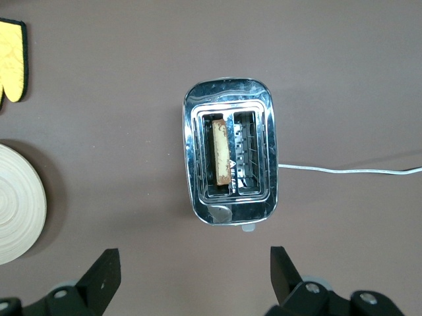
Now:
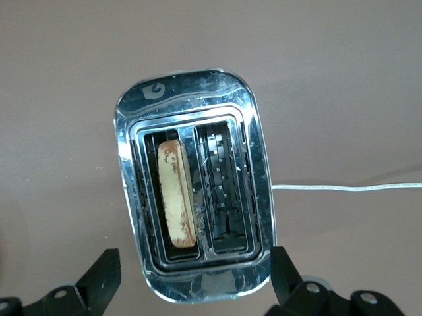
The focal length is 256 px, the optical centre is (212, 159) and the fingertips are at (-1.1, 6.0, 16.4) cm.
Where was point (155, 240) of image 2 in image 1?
[202, 182]
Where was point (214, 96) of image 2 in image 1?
[248, 94]
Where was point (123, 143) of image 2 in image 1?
[188, 119]
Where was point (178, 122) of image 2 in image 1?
[224, 108]
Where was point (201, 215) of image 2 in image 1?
[232, 168]
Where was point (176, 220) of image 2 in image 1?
[223, 163]
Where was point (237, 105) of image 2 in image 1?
[261, 101]
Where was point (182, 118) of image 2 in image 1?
[227, 106]
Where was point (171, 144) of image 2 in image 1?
[221, 120]
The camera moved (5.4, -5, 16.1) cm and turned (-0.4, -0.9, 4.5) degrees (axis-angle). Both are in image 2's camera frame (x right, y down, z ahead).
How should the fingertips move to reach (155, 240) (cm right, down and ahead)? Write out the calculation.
In image 1: (202, 182)
Lens distortion: small
Corrected for the turn = (202, 182) rotated by (0.4, 0.9, -4.5) degrees = (208, 181)
Disparity in y = 181 − 240 = -59 px
Pixels from centre = 181 − 159 = 22 px
Depth = (focal length × move down − pixels from centre × move ahead) / disparity = (256 × (-5) − 22 × 16.1) / (-59) = (-1280 − 354.2) / (-59) = -1634.2 / (-59) = 27.7 cm
Right of the camera ≈ -6.2 cm
Down from the camera ≈ 8.9 cm
Offset = (right, down, depth) − fingertips = (-6.2, 8.9, 27.7) − (-1.1, 6.0, 16.4) = (-5.1, 2.9, 11.3) cm
Between the fingers? no
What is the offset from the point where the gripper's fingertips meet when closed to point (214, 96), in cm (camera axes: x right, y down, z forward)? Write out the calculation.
In image 1: (248, 94)
Lens distortion: small
Corrected for the turn = (248, 94) rotated by (0.4, 0.9, -4.5) degrees = (247, 89)
Disparity in x = 247 − 214 = 33 px
Pixels from centre = 247 − 212 = 35 px
Depth = (focal length × move right − pixels from centre × move ahead) / disparity = (256 × 5.4 − 35 × 16.1) / 33 = (1382.4 − 563.5) / 33 = 818.9 / 33 = 24.8 cm
Right of the camera = (x − centre x) × depth / focal length = (214 − 212) × 24.8 / 256 = 0.2 cm
Down from the camera = (y − centre y) × depth / focal length = (96 − 159) × 24.8 / 256 = -6.1 cm
Offset = (right, down, depth) − fingertips = (0.2, -6.1, 24.8) − (-1.1, 6.0, 16.4) = (1.3, -12.1, 8.4) cm
Between the fingers? no
